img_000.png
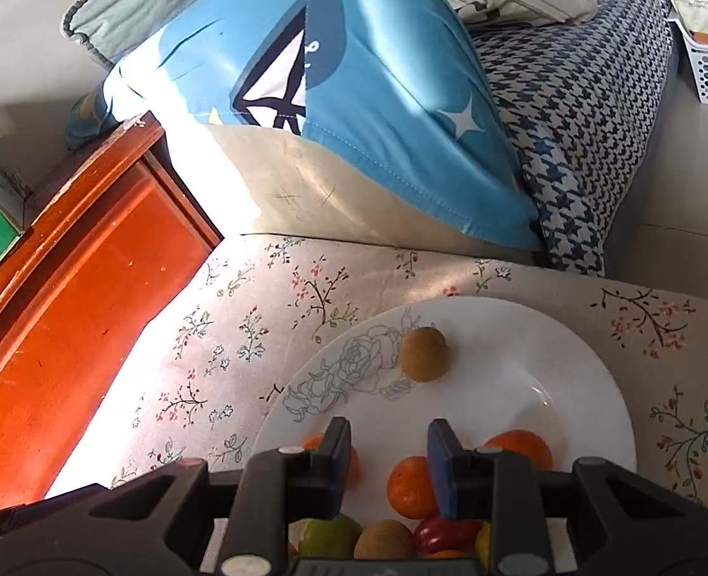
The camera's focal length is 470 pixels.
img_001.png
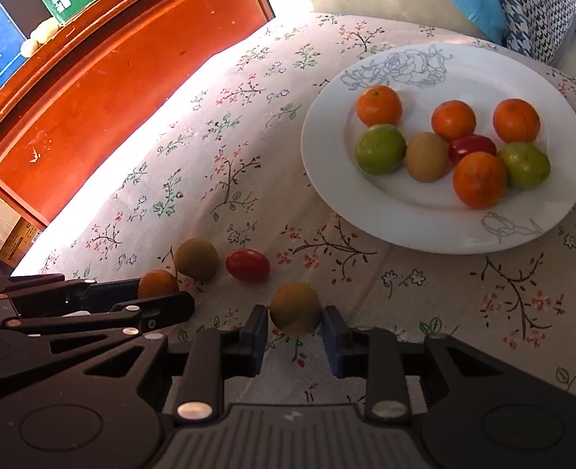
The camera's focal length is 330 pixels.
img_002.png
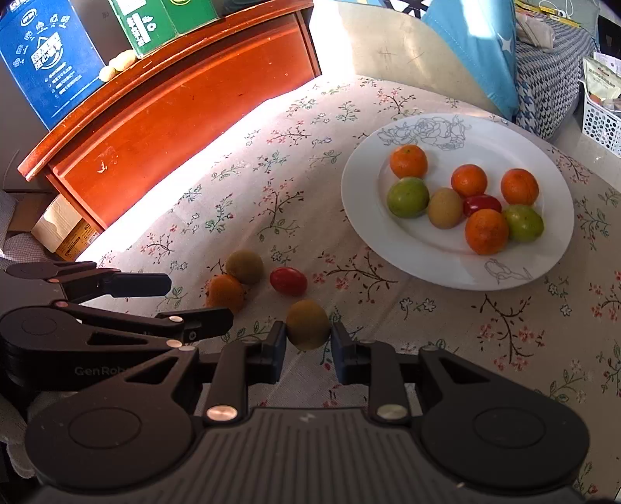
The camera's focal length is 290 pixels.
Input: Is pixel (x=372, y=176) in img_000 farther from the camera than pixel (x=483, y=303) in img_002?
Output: Yes
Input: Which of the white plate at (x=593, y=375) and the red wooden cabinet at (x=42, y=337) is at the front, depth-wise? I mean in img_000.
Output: white plate
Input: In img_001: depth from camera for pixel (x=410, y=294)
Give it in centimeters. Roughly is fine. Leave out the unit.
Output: 16
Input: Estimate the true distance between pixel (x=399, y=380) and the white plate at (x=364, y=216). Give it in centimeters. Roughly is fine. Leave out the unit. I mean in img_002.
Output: 16
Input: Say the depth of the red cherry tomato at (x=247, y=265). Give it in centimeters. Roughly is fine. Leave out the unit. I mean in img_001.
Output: 19
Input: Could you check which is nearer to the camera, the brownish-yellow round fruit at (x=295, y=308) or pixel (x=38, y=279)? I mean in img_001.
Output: brownish-yellow round fruit at (x=295, y=308)
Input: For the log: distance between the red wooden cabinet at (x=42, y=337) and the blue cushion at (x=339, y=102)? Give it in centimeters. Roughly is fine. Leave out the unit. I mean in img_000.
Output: 33
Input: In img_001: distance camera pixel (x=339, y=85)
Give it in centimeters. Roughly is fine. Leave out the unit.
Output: 25
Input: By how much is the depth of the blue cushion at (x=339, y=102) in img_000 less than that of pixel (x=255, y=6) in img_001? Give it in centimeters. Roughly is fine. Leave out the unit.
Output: 14
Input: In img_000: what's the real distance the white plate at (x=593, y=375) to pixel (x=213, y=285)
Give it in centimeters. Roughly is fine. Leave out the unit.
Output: 34
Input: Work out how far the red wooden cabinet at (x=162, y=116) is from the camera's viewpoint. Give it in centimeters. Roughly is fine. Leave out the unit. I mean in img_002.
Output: 33
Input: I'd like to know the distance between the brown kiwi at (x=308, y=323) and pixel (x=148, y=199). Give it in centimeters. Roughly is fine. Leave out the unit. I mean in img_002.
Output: 33
